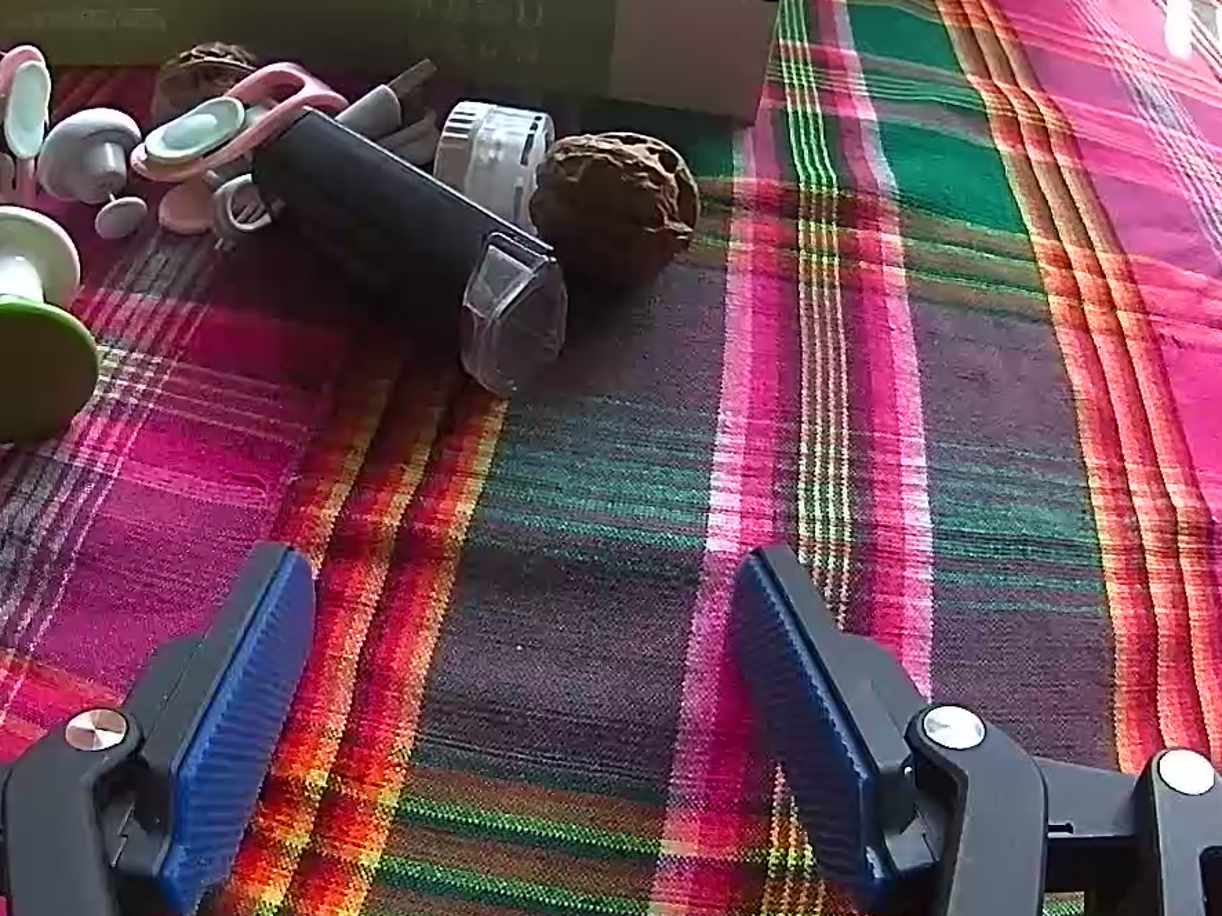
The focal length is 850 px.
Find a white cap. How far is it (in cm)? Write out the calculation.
Position in the image: (502, 148)
Edges: (435, 151), (537, 174)
Size in the image = sqrt((537 - 435)**2 + (174 - 151)**2) = 105 px
Physical size ~ 2.0 cm
Depth = focal length * physical size / size in the image = 850 * 2.0 / 105 = 16.2 cm
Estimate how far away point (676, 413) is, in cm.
14.7
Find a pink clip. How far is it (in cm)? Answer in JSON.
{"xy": [206, 134], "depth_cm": 16.5}
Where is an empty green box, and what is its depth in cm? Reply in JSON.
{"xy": [371, 17], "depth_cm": 19.9}
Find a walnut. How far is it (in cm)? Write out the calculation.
Position in the image: (615, 206)
Edges: (573, 136), (658, 271)
Size in the image = sqrt((658 - 573)**2 + (271 - 136)**2) = 160 px
Physical size ~ 3.0 cm
Depth = focal length * physical size / size in the image = 850 * 3.0 / 160 = 15.9 cm
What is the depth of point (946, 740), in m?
0.070
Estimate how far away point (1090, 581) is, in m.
0.121
